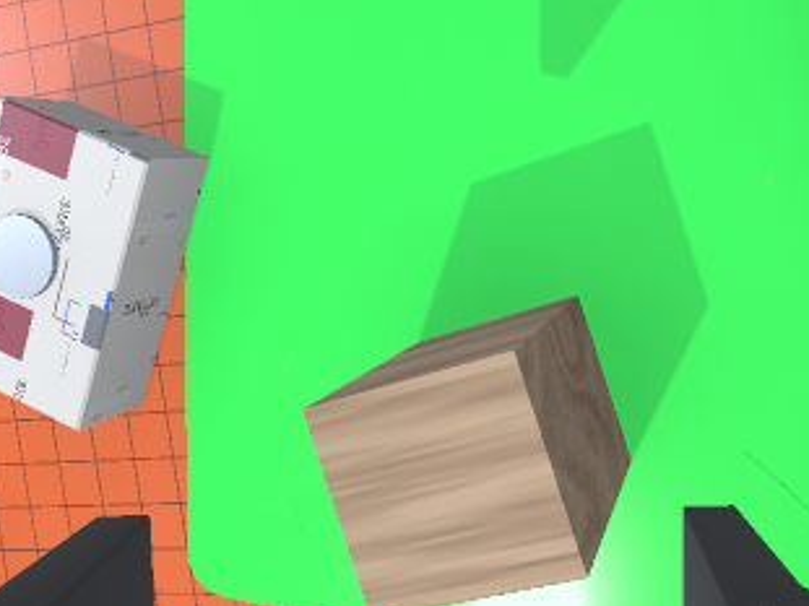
Give the vertical distance between the gripper's pointing direction and the box near (105, 258) in the hand-mounted camera view. Answer in inches. Reply in plain English. In the wrist camera image, the vertical offset of the box near (105, 258) from the gripper's pointing line is 1.2 inches up.
What planar move lines the claw up with the coin, no forward motion (inches)? Reply in plain English. Depth aside, aligning with the coin needs a move of 4.8 inches to the left and 1.2 inches up.
Work out how far left or right the block near (474, 461) is from the claw. Answer in inches. Reply in plain English. Lining my fingers up with the block near (474, 461) takes a sideways move of 0.2 inches to the right.
In the photo, does the box near (105, 258) appear to the left of the hand? Yes.
How far is the block near (474, 461) from me, looking through this camera (inches)? Reply in plain English. In camera coordinates, the block near (474, 461) has a depth of 6.3 inches.
Tool tip moves 9.6 inches along its heading. Still short of the coin afterwards? No.
